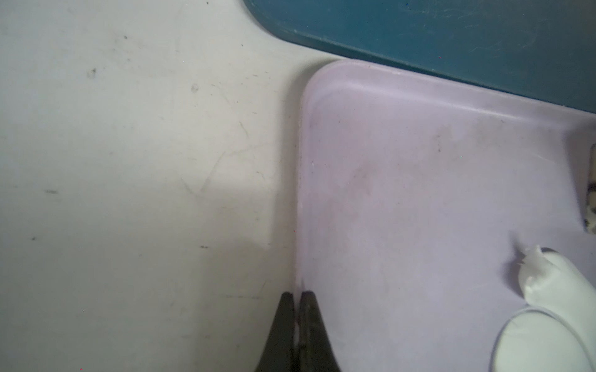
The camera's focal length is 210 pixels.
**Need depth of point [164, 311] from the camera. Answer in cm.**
8.8 cm

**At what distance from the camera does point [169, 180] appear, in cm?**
9.4 cm

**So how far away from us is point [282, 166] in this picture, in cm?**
10.6 cm

